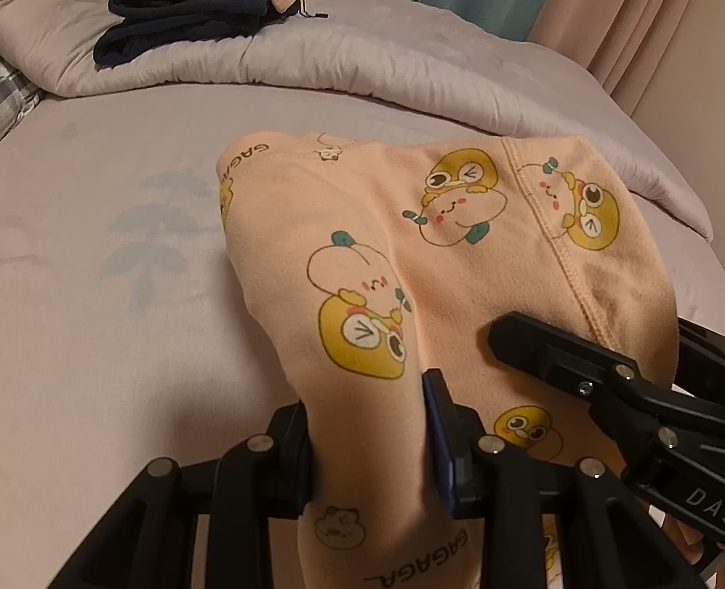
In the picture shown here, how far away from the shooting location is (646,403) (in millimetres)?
84

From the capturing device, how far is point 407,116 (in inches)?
16.88

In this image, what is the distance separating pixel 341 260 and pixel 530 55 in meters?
1.090

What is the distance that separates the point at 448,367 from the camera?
12.2cm

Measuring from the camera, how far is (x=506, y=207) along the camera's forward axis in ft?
0.456

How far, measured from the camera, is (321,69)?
37.8 centimetres

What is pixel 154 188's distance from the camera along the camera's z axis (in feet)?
0.837

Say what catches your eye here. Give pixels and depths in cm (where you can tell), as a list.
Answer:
- lilac bed sheet [72,319]
- rolled lilac duvet [433,63]: 40.5 cm
- small peach garment [450,275]: 13.3 cm

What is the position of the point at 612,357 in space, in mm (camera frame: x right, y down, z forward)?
(93, 24, 100)

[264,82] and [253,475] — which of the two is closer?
[253,475]

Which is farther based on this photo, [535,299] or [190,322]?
[190,322]

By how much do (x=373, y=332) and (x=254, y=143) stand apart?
0.117 m

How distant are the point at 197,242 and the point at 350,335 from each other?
0.192m

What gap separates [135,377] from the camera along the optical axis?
17.2 cm

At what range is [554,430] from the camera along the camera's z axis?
113mm

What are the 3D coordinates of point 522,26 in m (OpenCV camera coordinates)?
(0.588, -1.018, 0.879)

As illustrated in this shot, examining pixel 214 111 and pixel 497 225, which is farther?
pixel 214 111

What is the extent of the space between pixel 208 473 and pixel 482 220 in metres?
0.137
